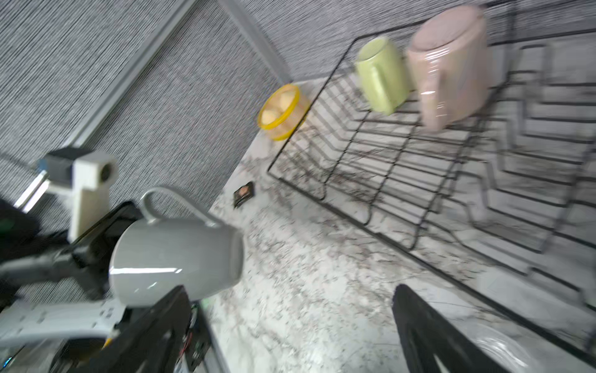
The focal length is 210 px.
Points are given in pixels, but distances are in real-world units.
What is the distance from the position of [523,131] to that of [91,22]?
91.5 centimetres

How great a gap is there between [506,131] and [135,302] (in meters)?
0.49

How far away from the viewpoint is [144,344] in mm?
69

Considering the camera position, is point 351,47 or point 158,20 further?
point 158,20

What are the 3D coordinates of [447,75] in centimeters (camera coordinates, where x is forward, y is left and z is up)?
(25.9, -19.7, 12.3)

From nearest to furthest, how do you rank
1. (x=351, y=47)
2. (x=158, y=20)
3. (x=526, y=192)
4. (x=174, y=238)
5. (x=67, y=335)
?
(x=174, y=238)
(x=526, y=192)
(x=67, y=335)
(x=351, y=47)
(x=158, y=20)

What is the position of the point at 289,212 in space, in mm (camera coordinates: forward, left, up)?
(501, 2, -70)

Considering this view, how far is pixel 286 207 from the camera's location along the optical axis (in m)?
0.52

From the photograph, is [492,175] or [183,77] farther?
[183,77]

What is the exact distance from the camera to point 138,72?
0.60 m

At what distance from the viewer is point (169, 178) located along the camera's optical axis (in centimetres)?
71.4

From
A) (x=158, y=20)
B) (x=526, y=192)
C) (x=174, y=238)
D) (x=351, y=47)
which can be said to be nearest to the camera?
(x=174, y=238)

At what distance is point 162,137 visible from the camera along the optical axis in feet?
2.22

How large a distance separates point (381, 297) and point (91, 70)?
2.708ft

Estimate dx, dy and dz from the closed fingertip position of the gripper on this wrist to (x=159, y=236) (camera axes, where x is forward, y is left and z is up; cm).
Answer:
(9.6, 12.1, 0.3)

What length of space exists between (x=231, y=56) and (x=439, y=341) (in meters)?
0.85

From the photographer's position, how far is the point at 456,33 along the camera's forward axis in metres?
0.25

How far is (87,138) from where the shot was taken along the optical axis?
22.51 inches

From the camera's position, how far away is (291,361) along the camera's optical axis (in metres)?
0.33

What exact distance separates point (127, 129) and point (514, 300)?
0.87 m

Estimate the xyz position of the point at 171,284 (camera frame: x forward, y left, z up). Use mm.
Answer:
(186, 106, -86)

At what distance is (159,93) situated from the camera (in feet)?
2.12

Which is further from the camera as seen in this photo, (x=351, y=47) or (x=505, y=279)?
(x=351, y=47)

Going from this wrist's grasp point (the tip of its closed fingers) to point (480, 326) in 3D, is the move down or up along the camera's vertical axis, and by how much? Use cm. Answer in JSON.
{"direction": "down", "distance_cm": 9.7}

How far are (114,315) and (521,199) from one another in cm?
68.9

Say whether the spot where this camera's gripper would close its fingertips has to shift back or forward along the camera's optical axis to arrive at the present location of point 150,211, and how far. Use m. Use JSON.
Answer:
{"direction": "forward", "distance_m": 0.105}

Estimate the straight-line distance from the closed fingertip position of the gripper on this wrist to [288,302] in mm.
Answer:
331
